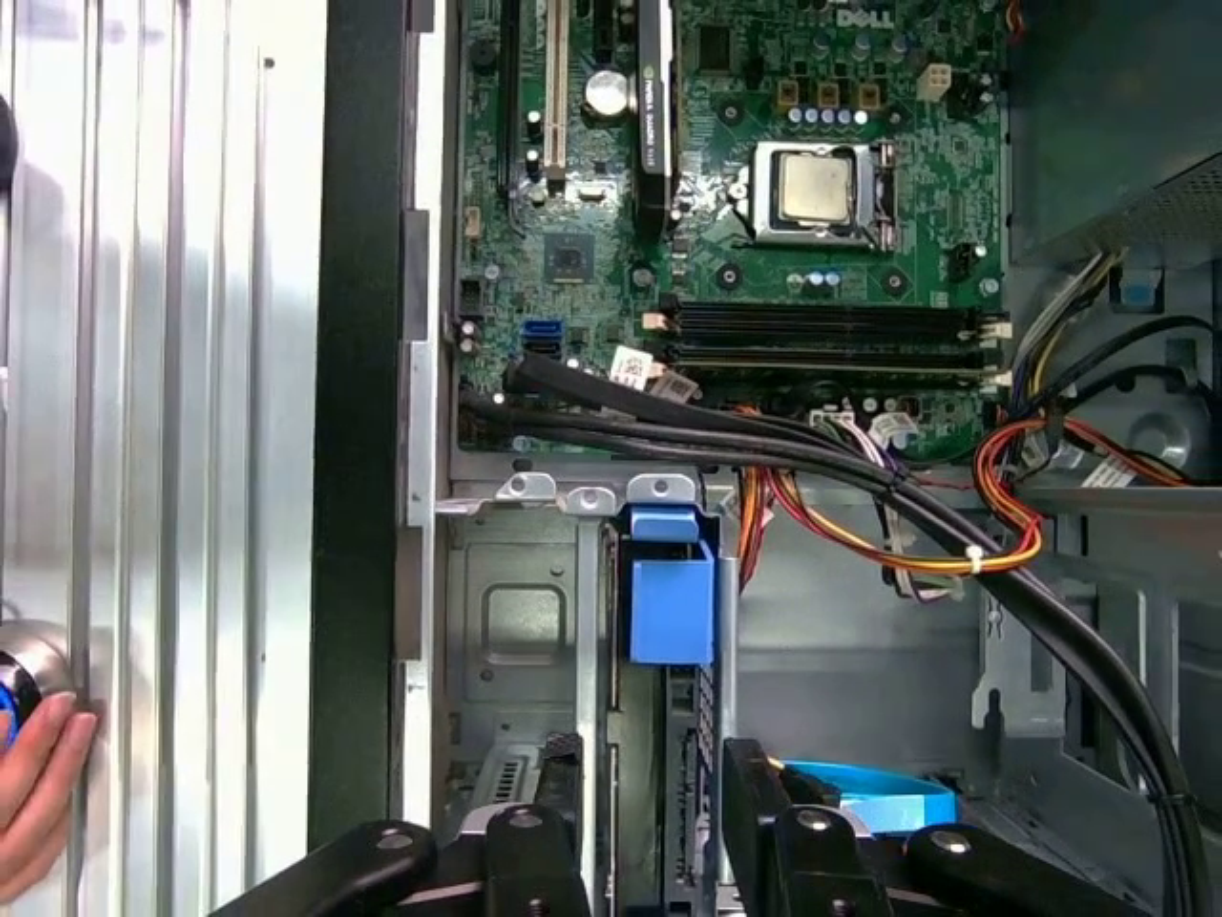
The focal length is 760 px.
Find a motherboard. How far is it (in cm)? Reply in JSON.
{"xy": [732, 201], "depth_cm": 33.5}
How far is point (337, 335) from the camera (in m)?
0.173
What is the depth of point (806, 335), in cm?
32.6
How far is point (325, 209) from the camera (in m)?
0.174
